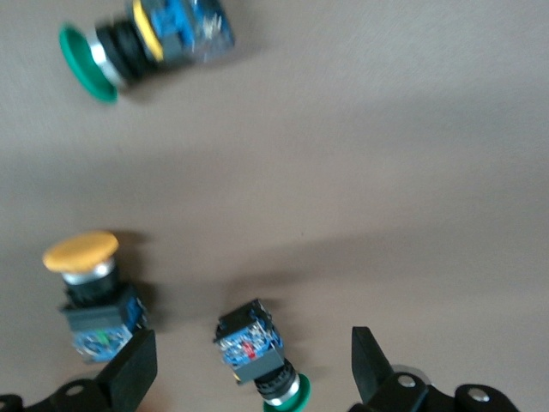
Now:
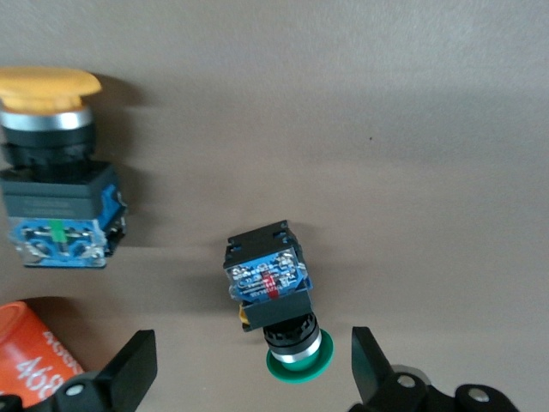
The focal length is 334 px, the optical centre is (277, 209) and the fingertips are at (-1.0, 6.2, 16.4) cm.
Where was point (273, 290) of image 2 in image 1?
[251, 353]
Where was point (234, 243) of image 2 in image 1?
[222, 322]
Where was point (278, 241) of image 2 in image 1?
[249, 317]
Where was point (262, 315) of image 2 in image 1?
[248, 372]
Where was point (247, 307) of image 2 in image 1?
[236, 369]
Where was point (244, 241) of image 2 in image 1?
[228, 320]
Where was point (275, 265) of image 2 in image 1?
[248, 336]
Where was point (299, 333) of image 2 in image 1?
[278, 382]
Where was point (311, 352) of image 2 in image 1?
[293, 392]
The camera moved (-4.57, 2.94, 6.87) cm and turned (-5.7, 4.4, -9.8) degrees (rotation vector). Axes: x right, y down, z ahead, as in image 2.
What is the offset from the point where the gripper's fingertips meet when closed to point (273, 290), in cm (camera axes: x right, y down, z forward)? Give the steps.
Match in image 1: (251, 353)
Lens distortion: small
Without the rotation = (251, 353) rotated by (5.7, -4.4, 9.8) degrees = (206, 308)
Parallax in x = 206 - 273 = -67 px
Pixels from centre = 206 - 277 = -71 px
Depth = (focal length * move right - pixels from centre * move ahead) / parallax = (334 * (-4.57) - (-71) * 6.87) / (-67) = (-1526.38 - (-487.77)) / (-67) = -1038.61 / (-67) = 15.5 cm
Right of the camera = (x - centre x) * depth / focal length = (273 - 277) * 15.5 / 334 = -0.2 cm
Down from the camera = (y - centre y) * depth / focal length = (290 - 209) * 15.5 / 334 = 3.8 cm
From the fingertips = (right, down, depth) - fingertips = (-0.2, 3.8, 15.5) - (-1.0, 6.2, 16.4) = (0.8, -2.4, -0.9) cm
Would the fingertips close on that exact spot? no
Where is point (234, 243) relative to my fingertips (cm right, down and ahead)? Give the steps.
Match in image 1: (222, 322)
Lens distortion: small
Without the rotation = (222, 322) rotated by (5.7, -4.4, 9.8) degrees = (182, 275)
Parallax in x = 182 - 234 = -52 px
Pixels from centre = 182 - 277 = -95 px
Depth = (focal length * move right - pixels from centre * move ahead) / parallax = (334 * (-4.57) - (-95) * 6.87) / (-52) = (-1526.38 - (-652.65)) / (-52) = -873.73 / (-52) = 16.8 cm
Right of the camera = (x - centre x) * depth / focal length = (234 - 277) * 16.8 / 334 = -2.2 cm
Down from the camera = (y - centre y) * depth / focal length = (243 - 209) * 16.8 / 334 = 1.7 cm
From the fingertips = (right, down, depth) - fingertips = (-2.2, 1.7, 16.8) - (-1.0, 6.2, 16.4) = (-1.2, -4.5, 0.4) cm
Would the fingertips close on that exact spot? no
